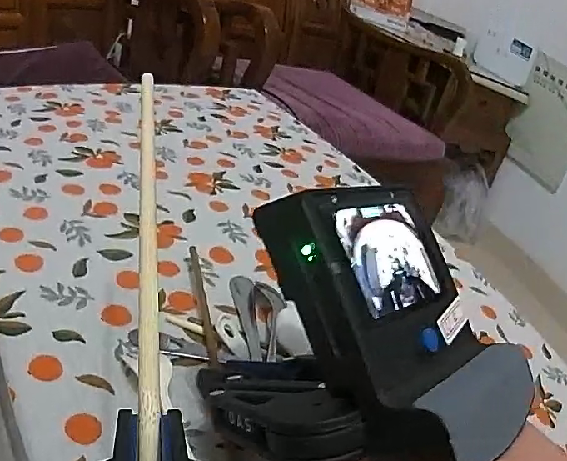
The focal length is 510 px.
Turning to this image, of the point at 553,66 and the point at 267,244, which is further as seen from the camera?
the point at 553,66

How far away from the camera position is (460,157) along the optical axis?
5.921 feet

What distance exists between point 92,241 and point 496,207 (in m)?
1.825

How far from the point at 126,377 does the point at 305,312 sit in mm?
155

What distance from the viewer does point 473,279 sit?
0.550 m

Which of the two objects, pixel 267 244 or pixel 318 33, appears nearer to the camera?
pixel 267 244

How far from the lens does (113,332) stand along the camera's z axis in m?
0.317

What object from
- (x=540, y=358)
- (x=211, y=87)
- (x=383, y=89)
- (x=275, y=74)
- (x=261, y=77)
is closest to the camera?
(x=540, y=358)

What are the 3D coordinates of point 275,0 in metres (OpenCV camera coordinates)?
(0.010, -0.729, 1.524)

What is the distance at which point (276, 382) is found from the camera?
228mm

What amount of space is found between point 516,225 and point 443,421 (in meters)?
1.917

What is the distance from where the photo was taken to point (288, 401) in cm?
19.8

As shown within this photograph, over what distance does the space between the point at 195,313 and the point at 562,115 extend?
69.36 inches

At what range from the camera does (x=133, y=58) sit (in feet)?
3.521

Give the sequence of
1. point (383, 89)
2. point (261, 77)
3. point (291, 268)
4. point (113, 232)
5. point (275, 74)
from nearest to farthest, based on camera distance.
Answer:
point (291, 268) < point (113, 232) < point (261, 77) < point (275, 74) < point (383, 89)

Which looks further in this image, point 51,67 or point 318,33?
point 318,33

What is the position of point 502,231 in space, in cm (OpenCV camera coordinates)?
(87.5, -2.1, 190.3)

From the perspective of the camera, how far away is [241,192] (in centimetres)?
53.3

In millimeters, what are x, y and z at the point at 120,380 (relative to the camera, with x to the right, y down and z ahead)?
(-97, 90, 287)

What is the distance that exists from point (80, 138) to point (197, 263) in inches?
9.55

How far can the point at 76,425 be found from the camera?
0.819 feet

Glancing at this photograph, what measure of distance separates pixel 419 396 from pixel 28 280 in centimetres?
28.1

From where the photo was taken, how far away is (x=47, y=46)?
3.800 ft
